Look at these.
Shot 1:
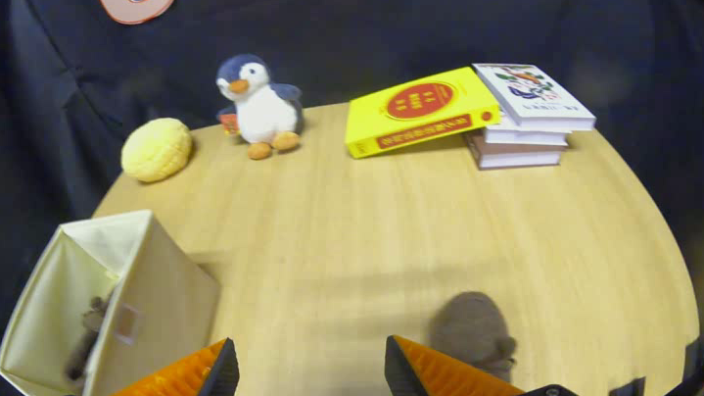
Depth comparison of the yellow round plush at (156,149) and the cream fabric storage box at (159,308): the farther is the yellow round plush.
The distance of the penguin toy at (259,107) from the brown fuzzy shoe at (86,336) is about 53 cm.
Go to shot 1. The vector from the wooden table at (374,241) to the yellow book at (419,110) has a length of 27 cm.
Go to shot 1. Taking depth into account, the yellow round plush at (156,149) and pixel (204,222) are 23 cm apart.
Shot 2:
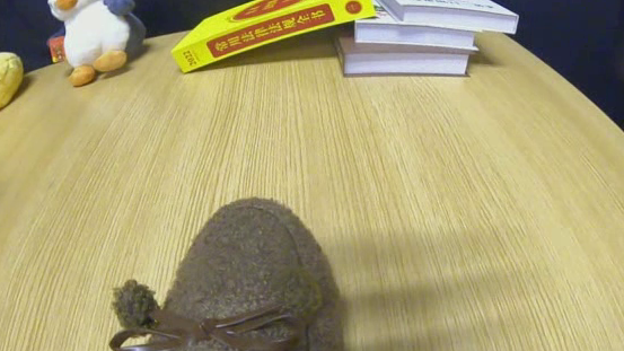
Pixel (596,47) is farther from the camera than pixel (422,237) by 38 cm.
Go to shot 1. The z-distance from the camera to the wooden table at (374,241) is 42 cm.
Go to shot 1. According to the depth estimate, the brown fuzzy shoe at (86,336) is 28 cm from the camera.
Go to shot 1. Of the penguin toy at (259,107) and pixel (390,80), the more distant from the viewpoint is pixel (390,80).
